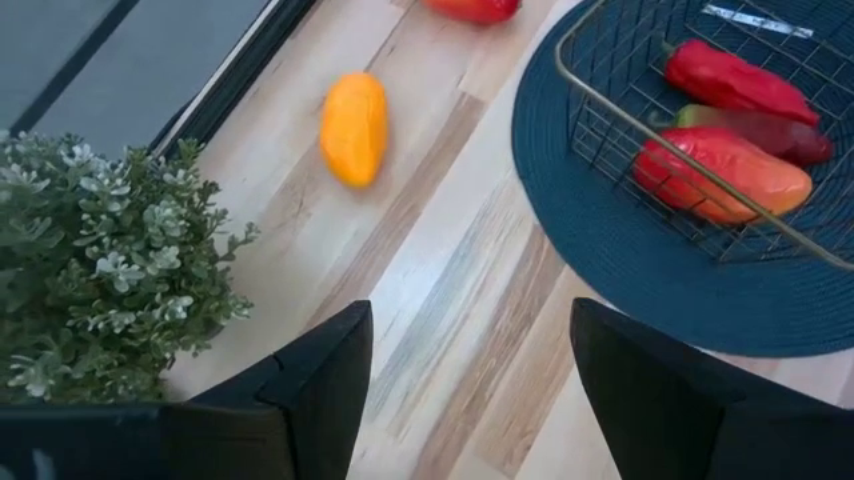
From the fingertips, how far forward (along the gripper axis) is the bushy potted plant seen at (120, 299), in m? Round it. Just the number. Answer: 0.10
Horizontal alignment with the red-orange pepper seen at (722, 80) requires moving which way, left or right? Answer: right
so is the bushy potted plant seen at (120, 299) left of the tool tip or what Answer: yes
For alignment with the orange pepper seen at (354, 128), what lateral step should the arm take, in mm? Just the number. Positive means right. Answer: -77
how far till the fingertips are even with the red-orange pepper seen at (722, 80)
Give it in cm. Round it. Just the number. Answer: 30
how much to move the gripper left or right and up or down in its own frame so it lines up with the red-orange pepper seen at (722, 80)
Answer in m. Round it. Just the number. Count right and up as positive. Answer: 0.24, 0.06
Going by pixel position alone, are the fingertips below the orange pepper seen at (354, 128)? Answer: yes
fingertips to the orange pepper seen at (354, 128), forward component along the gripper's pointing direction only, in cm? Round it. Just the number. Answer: 28
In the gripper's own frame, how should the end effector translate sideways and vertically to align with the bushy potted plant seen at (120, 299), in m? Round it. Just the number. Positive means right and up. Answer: -0.17, -0.05
